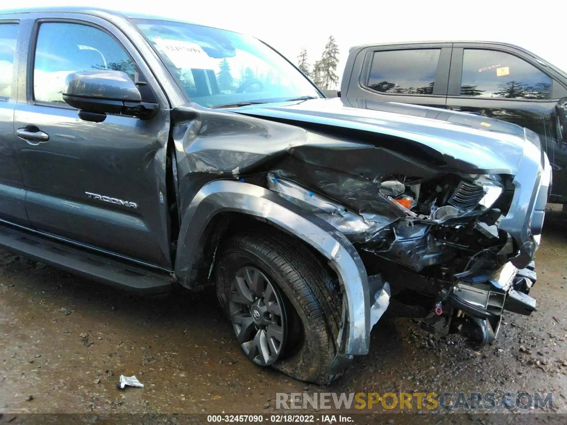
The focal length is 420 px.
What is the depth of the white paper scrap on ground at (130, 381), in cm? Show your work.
Edge pixels: (117, 386), (143, 384)
Physical span ≈ 14.1 cm
Apparent span = √((143 - 117)² + (386 - 384)²) = 26 px
Depth = focal length × physical span / apparent span = 420 × 14.1 / 26 = 227.8 cm
